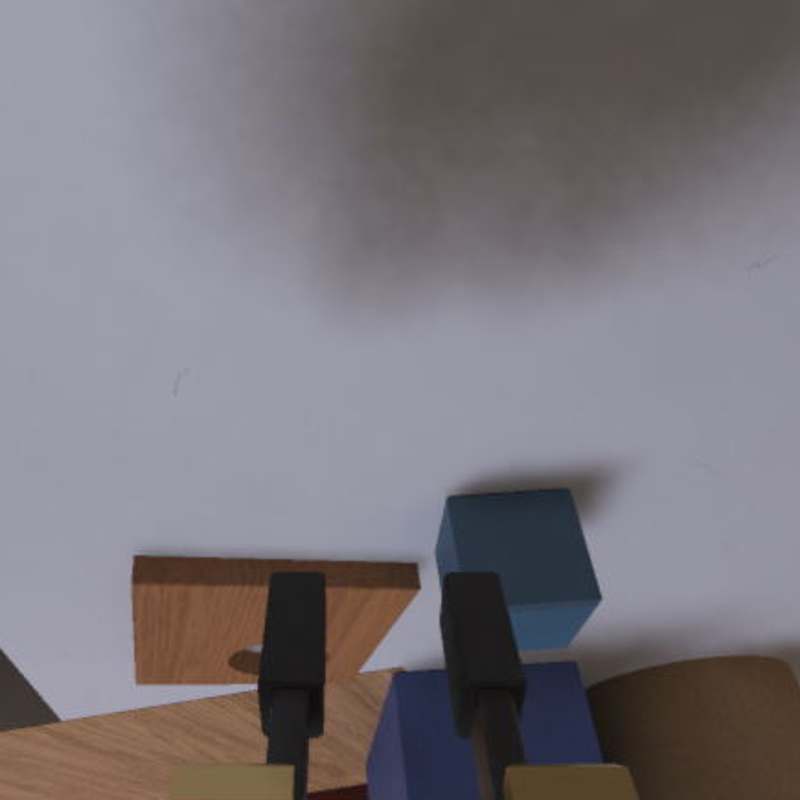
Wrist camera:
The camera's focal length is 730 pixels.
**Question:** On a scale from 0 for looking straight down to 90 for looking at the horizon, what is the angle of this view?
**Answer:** Roughly 53°

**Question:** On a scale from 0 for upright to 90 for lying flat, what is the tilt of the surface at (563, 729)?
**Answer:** Roughly 0°

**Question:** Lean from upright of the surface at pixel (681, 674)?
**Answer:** Roughly 2°

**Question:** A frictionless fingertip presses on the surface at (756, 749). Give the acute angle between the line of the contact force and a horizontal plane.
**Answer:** Roughly 1°

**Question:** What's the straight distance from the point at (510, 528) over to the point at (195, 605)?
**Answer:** Roughly 11.4 centimetres

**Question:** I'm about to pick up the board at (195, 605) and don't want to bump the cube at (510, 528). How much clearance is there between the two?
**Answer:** Roughly 1.2 centimetres

